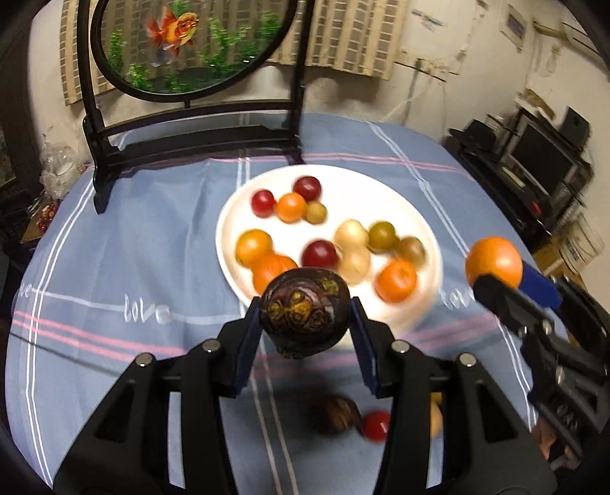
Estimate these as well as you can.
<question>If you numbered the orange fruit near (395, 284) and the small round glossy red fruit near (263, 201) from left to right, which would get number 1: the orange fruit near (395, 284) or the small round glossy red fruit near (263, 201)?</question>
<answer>the small round glossy red fruit</answer>
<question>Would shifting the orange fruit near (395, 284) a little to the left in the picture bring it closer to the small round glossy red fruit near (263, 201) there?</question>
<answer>yes</answer>
